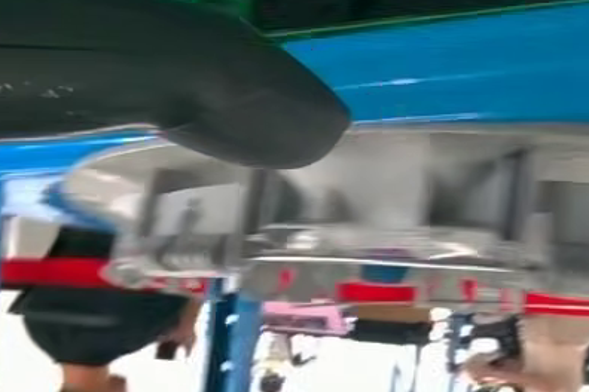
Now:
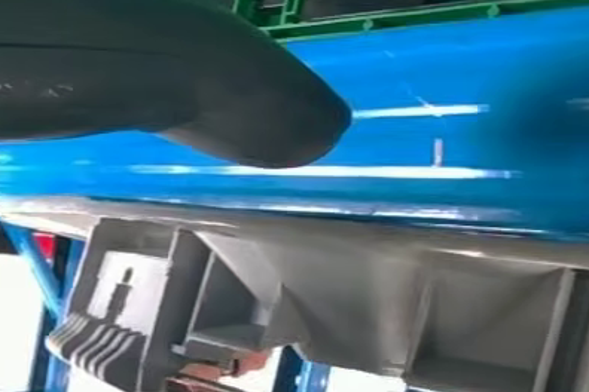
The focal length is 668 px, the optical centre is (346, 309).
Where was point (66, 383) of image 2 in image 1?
out of view
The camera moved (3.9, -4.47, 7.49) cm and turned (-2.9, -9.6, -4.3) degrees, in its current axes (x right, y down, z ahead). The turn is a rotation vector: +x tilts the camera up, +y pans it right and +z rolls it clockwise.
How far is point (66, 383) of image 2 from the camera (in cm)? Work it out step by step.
Same point in image 1: out of view, so can't triangulate
Estimated depth ≈ 94.6 cm
